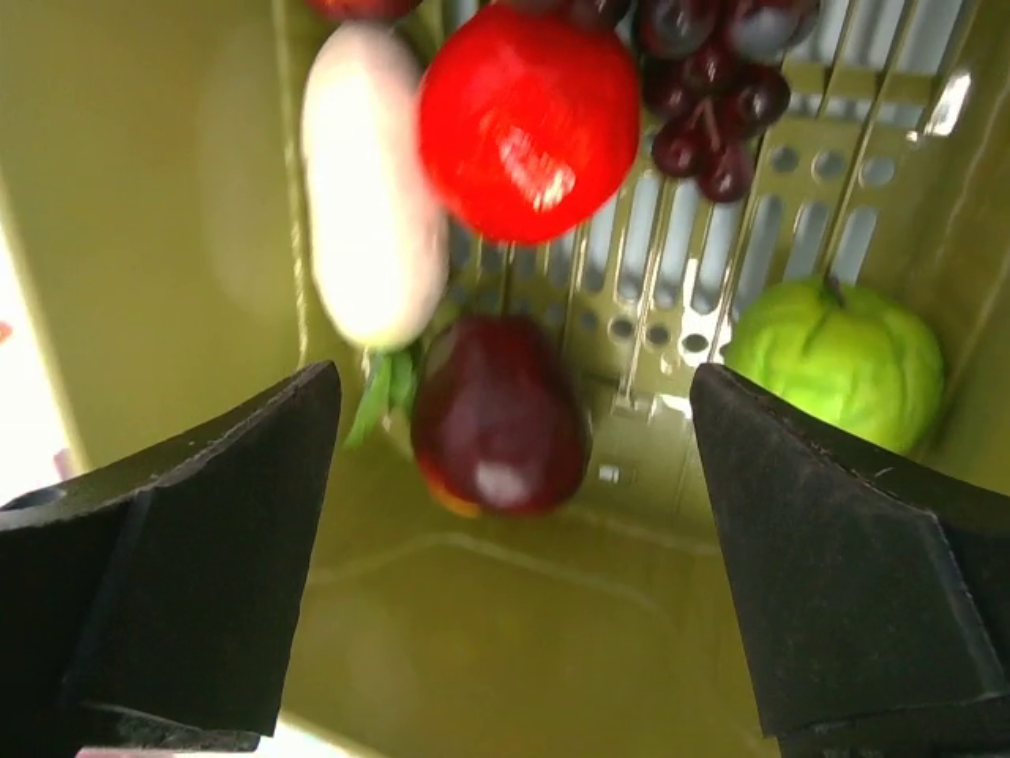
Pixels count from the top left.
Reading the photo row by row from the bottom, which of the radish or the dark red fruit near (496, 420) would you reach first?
the dark red fruit
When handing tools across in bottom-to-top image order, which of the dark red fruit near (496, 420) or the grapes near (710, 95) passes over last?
the grapes
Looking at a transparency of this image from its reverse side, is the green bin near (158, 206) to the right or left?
right
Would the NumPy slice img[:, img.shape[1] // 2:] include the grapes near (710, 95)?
yes
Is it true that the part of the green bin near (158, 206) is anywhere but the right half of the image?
yes
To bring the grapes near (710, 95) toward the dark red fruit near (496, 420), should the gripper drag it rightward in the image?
no
